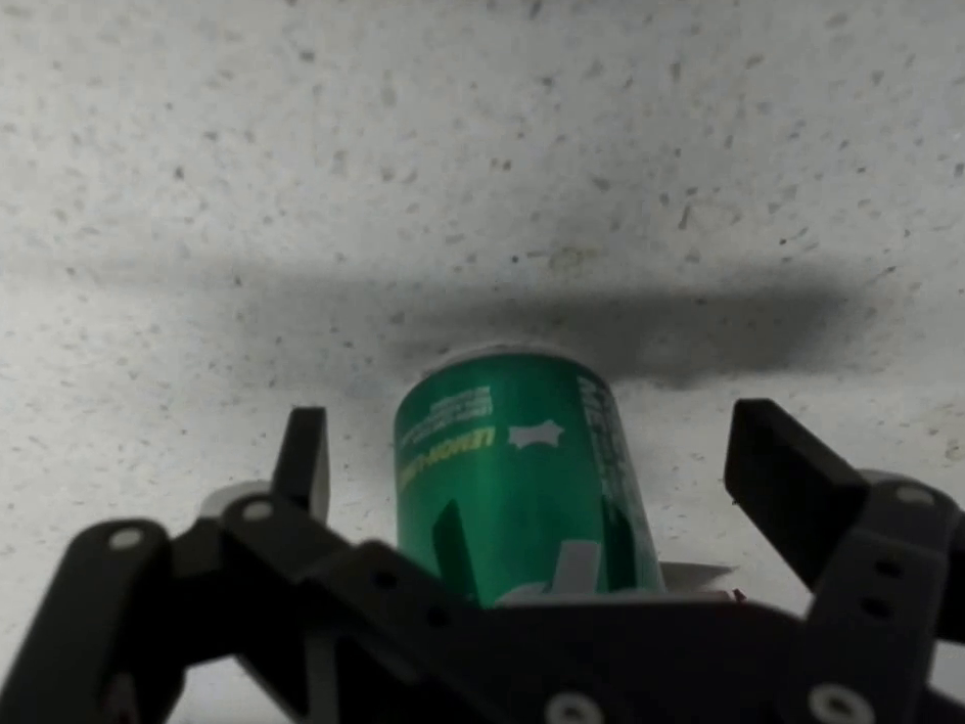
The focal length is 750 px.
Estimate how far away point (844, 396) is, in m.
0.199
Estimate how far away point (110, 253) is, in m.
0.154
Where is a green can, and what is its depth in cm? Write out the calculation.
Position in the image: (518, 448)
Edges: (393, 485), (633, 467)
Apparent size = √((633 − 393)² + (485 − 467)²) = 241 px
Physical size ≈ 5.4 cm
Depth = focal length × physical size / apparent size = 750 × 5.4 / 241 = 16.8 cm
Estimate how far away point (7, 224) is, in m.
0.148
